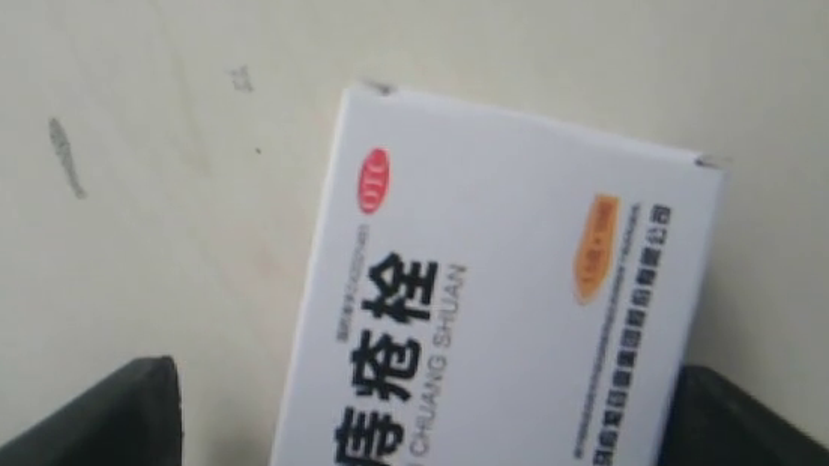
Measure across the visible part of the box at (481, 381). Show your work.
Physical size ~ 5.6 cm
Opposite edges: (296, 344), (664, 419)
Apparent size = sqrt((664 - 296)**2 + (419 - 344)**2) = 376 px
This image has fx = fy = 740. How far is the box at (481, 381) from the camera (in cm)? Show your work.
Distance = focal length * physical size / apparent size = 740 * 5.6 / 376 = 11.0 cm
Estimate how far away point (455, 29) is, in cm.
13.1
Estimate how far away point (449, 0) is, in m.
0.130
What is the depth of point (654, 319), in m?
0.110
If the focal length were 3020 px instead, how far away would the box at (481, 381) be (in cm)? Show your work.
Distance = focal length * physical size / apparent size = 3020 * 5.6 / 376 = 45.0 cm
